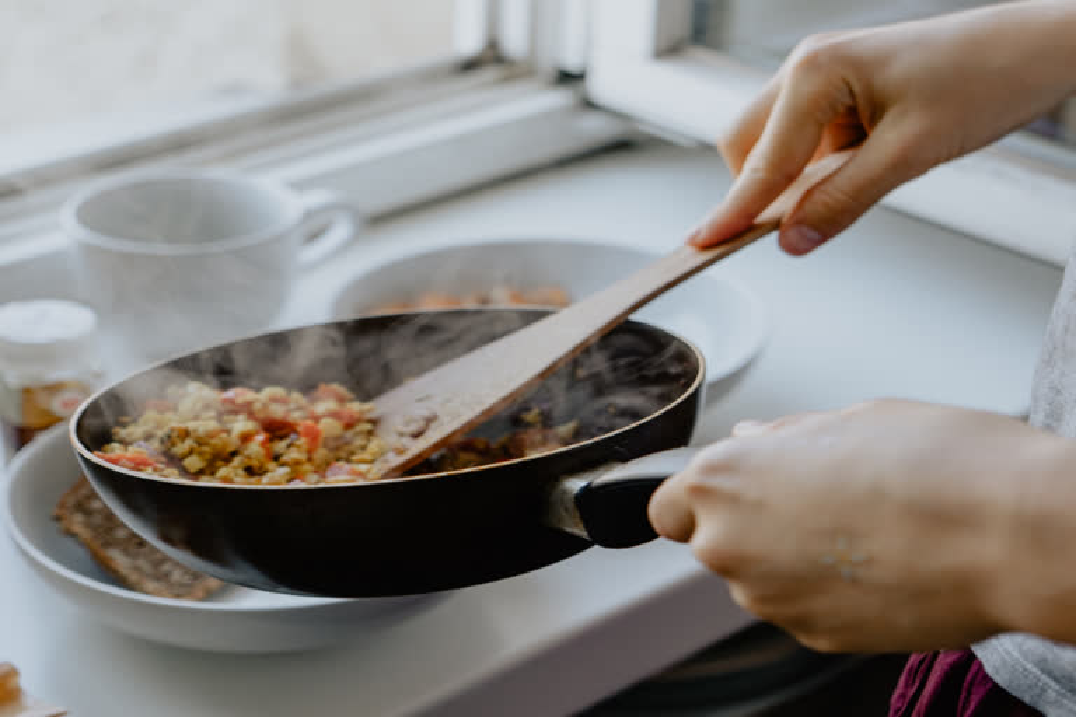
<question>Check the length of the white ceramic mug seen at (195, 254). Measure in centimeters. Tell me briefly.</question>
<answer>13.9 centimeters.</answer>
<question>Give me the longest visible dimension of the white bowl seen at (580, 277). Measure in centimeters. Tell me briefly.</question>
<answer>20.9 centimeters end to end.</answer>
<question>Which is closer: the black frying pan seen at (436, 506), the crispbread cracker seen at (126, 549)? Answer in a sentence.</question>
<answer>Pretty sure it's the black frying pan.</answer>
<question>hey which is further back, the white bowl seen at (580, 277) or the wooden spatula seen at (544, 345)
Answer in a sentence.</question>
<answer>I think the white bowl.</answer>
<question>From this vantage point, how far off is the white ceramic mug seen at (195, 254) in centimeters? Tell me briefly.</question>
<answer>84.1 centimeters.</answer>
